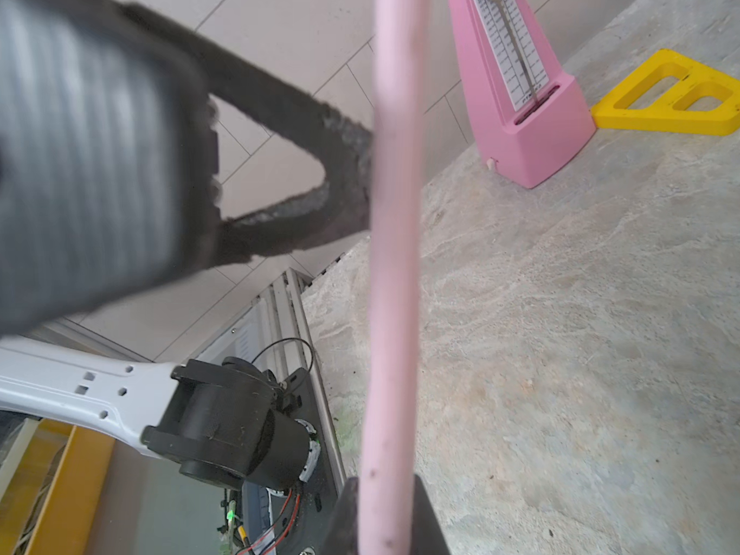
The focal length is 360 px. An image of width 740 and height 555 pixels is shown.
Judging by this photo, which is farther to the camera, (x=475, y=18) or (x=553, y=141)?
(x=553, y=141)

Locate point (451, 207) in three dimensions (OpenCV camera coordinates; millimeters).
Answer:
(108, -84, 478)

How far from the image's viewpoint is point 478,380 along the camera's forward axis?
1.067ft

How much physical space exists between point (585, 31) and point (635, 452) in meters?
0.585

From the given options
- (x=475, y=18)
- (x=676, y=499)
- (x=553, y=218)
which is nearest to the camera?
(x=676, y=499)

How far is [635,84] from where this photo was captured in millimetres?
380

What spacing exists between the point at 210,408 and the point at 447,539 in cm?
20.2

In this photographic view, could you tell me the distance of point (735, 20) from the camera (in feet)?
1.211

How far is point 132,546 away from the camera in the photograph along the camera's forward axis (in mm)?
476

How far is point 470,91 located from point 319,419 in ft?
1.221

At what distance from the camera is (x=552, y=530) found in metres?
0.235

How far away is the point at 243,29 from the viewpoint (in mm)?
456

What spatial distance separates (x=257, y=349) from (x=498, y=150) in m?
0.425

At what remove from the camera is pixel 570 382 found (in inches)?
10.98

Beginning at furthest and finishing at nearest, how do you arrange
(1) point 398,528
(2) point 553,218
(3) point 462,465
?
(2) point 553,218 → (3) point 462,465 → (1) point 398,528

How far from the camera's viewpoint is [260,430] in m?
0.306

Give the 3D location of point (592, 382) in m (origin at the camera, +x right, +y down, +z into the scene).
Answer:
(0.169, 0.075, 0.270)

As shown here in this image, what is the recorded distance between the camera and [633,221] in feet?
1.049

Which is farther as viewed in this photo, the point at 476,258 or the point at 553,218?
the point at 476,258

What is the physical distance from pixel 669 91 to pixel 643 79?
0.037 meters

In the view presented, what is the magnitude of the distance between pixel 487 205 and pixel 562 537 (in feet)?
1.043

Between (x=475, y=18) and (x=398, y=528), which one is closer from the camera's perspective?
(x=398, y=528)

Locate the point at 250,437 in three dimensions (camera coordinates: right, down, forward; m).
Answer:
(-0.095, 0.119, 0.293)
